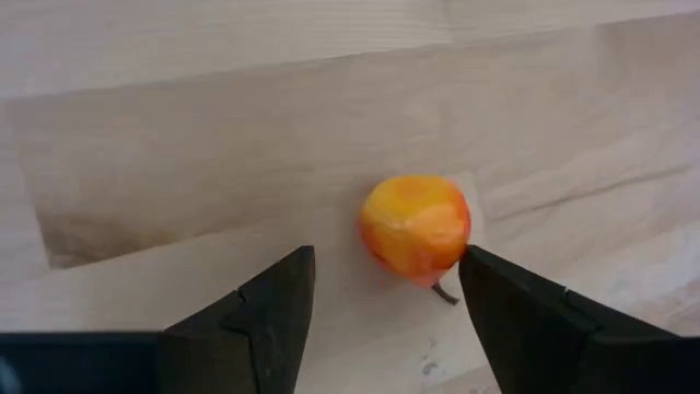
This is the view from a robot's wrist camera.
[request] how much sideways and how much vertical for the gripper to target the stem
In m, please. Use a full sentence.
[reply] The sideways and vertical offset from the gripper's axis to the stem is 0.021 metres right and 0.019 metres down.
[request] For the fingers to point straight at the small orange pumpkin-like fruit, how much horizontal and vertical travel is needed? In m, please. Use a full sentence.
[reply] Centering the claw on the small orange pumpkin-like fruit means moving it 0.006 metres right and 0.019 metres up.
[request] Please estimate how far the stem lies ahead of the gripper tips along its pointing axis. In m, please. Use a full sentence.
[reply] The stem lies ahead of the gripper tips, along the gripper axis, by 0.008 metres.
